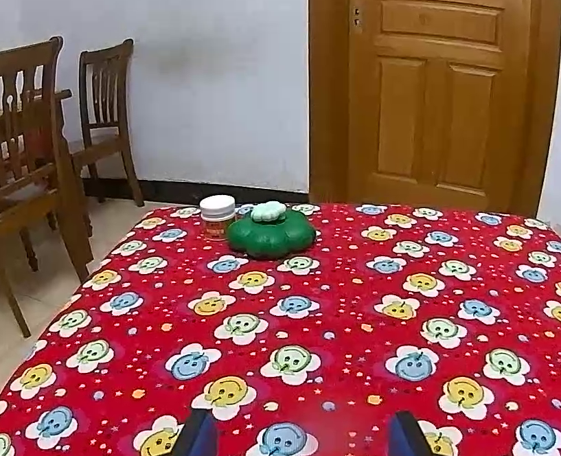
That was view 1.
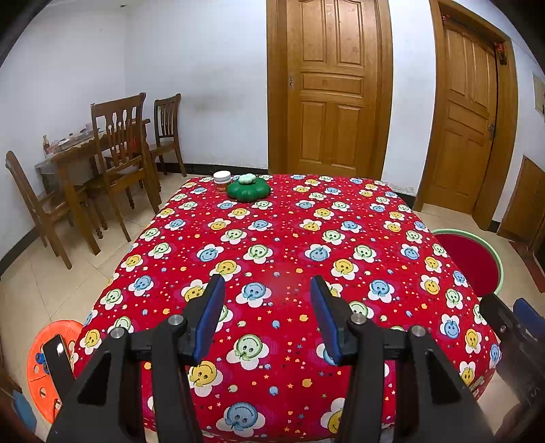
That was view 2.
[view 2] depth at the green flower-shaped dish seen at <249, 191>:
0.431m
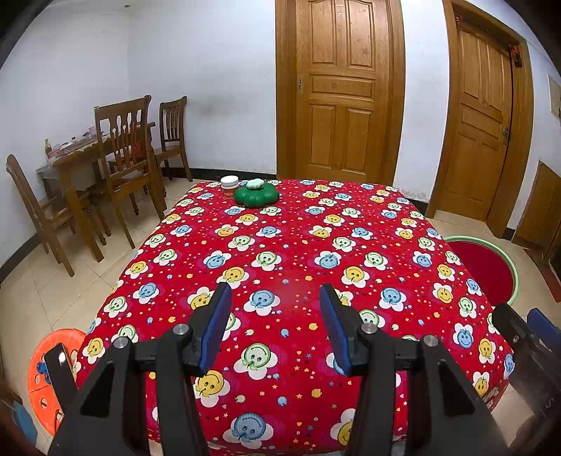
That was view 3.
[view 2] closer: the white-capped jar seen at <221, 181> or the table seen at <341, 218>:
The table
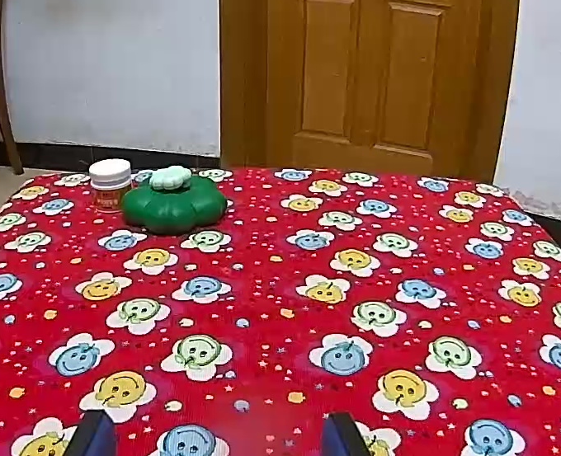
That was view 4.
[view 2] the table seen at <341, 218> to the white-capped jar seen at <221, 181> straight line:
0.270m
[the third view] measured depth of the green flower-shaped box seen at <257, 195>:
0.434m
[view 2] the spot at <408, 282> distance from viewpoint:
0.236m
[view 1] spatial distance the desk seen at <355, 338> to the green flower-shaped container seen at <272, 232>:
0.171m
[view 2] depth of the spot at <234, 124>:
1.719m
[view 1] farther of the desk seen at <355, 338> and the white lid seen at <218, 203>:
The white lid
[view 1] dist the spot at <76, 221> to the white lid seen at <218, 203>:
1.276m
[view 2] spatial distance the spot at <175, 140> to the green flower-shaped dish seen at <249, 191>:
1.907m
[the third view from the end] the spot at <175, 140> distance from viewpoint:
1.884m
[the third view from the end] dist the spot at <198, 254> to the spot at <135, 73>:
2.824m
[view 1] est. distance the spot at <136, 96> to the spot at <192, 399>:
2.129m
